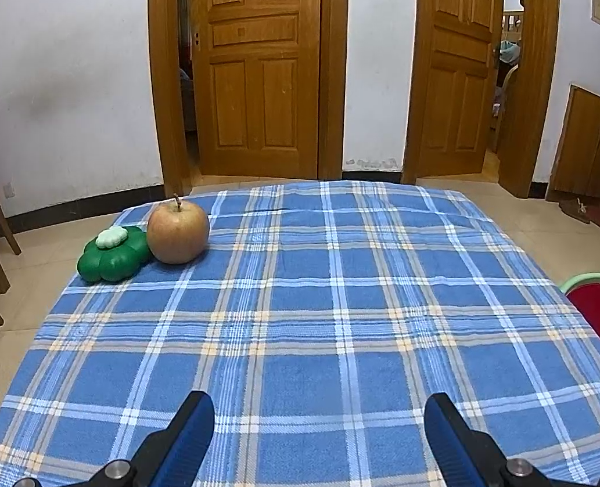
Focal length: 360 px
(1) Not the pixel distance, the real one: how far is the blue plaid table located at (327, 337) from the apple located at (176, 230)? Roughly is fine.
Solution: about 18cm
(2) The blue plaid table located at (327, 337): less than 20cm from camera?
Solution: no
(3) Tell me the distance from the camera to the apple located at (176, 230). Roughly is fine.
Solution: about 34cm
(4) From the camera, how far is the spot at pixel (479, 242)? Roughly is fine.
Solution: about 41cm
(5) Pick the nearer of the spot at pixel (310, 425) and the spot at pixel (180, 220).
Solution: the spot at pixel (310, 425)
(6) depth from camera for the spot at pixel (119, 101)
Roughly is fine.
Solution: about 162cm
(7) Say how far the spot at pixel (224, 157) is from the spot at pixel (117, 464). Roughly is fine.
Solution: about 231cm
